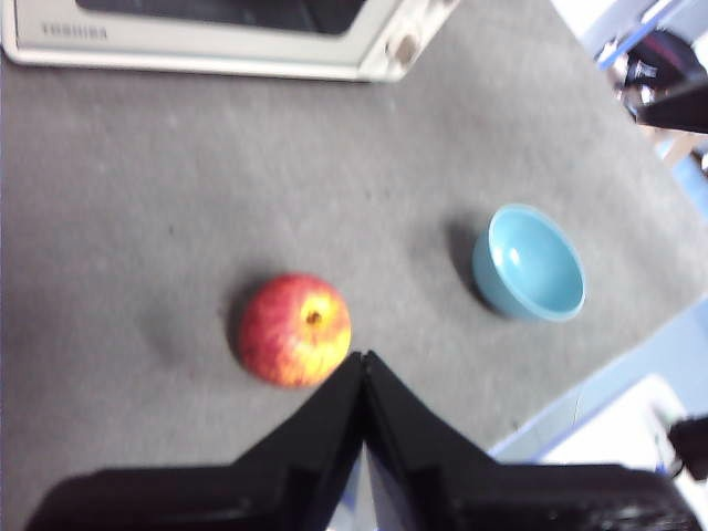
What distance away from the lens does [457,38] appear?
2.353ft

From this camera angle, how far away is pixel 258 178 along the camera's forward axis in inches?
17.27

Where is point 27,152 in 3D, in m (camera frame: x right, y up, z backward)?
(-0.234, 0.080, -0.352)

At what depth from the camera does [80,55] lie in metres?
0.37

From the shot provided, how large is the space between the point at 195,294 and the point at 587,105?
0.73 metres

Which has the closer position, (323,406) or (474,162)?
(323,406)

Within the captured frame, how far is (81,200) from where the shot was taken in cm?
35.6

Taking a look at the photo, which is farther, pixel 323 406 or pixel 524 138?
pixel 524 138

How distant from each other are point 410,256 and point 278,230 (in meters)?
0.14

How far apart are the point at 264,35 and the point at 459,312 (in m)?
0.30

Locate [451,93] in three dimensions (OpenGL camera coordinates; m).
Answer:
(0.115, 0.222, -0.646)

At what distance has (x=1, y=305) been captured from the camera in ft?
1.00

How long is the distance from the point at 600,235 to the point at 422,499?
0.68 meters

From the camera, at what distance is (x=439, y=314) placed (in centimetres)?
47.1

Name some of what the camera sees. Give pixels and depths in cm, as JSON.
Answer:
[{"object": "apple", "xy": [293, 330], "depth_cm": 34.1}, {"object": "bowl", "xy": [531, 262], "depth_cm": 53.2}]

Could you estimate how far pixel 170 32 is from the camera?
0.39 m

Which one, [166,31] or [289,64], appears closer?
[166,31]

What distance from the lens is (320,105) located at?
0.52 m
